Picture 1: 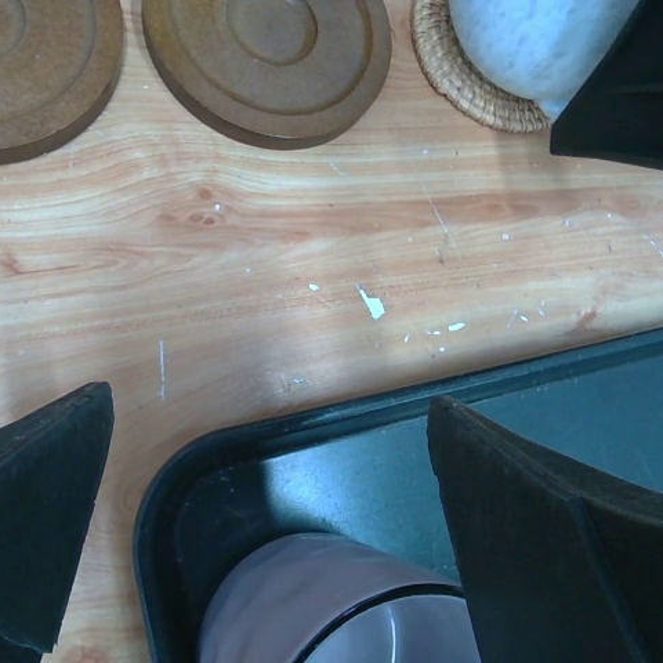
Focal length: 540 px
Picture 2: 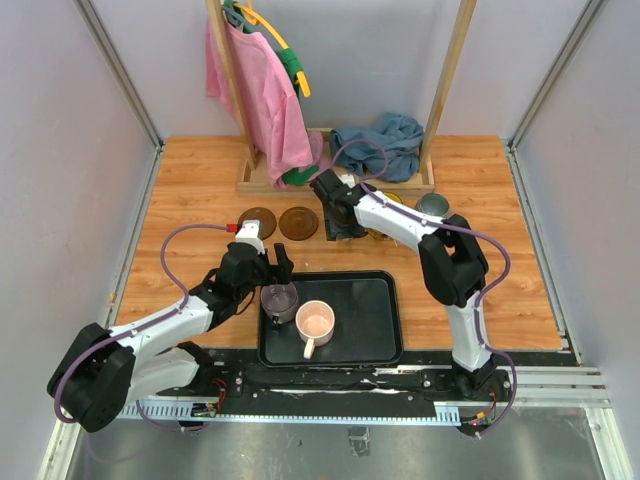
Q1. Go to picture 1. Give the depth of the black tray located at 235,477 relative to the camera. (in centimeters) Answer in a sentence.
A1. The black tray located at 235,477 has a depth from the camera of 20 cm.

